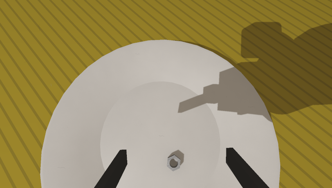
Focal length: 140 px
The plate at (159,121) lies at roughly 15.4 cm from the camera.
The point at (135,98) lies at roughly 16.3 cm from the camera.
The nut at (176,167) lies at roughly 13.4 cm from the camera.
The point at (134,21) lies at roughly 20.3 cm from the camera.
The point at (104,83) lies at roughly 16.0 cm from the camera.
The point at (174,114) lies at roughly 15.6 cm from the camera.
